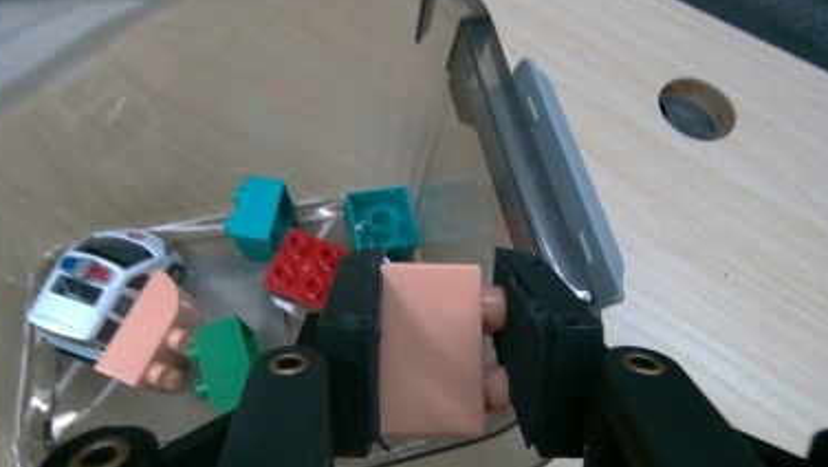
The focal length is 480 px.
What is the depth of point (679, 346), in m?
0.247
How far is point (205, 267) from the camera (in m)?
0.247
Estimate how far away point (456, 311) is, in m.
0.090
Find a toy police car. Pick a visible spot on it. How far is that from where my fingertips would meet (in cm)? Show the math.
Where the fingertips would meet: at (435, 283), depth ≈ 11.2 cm
Toy police car: at (102, 272), depth ≈ 20.1 cm
Forward = object depth - fingertip depth = 20.1 - 11.2 = 8.9 cm
Right of the fingertips ≈ -13.3 cm
Down from the fingertips ≈ 0.1 cm
Distance = √(forward² + right² + down²) = √(8.9² + (-13.3)² + 0.1²) = 16.0 cm
